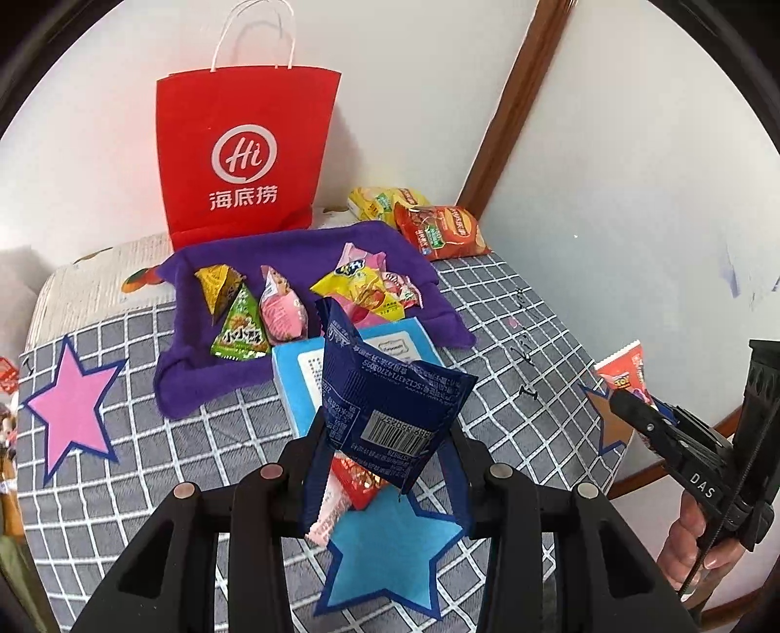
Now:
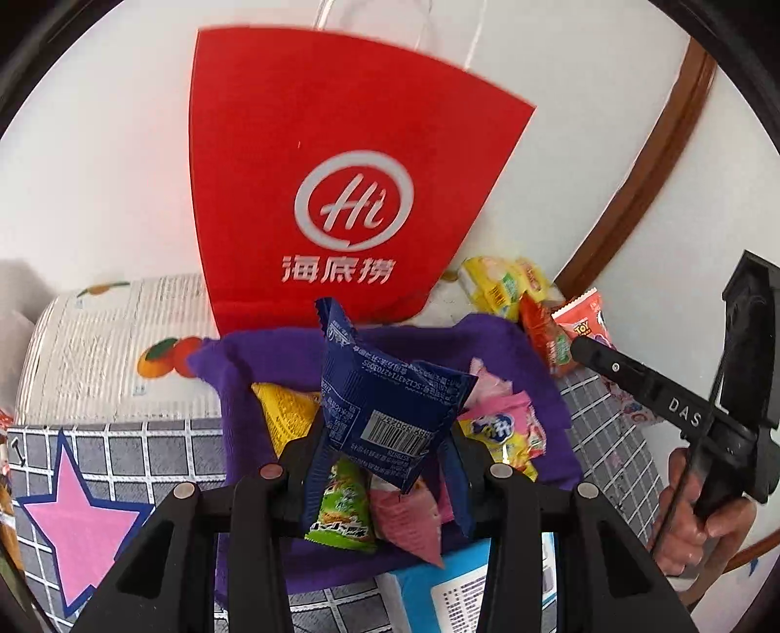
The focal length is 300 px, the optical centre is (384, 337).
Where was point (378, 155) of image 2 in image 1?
[251, 124]
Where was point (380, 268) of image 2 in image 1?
[268, 191]
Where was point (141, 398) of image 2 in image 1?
[124, 303]
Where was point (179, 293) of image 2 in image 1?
[147, 245]
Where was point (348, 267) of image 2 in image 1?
[248, 194]
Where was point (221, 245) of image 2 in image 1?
[174, 190]
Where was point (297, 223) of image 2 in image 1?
[214, 171]
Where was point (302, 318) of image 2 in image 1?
[228, 231]
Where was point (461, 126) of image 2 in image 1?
[293, 98]
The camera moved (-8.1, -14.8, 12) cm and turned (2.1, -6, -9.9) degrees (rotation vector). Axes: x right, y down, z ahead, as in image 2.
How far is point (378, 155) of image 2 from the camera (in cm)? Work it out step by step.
Same point in image 1: (251, 124)
Lens distortion: too large to triangulate
Estimated depth ≈ 16.3 cm
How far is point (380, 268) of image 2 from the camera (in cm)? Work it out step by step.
Same point in image 1: (268, 191)
Lens distortion: too large to triangulate
Estimated depth ≈ 25.3 cm
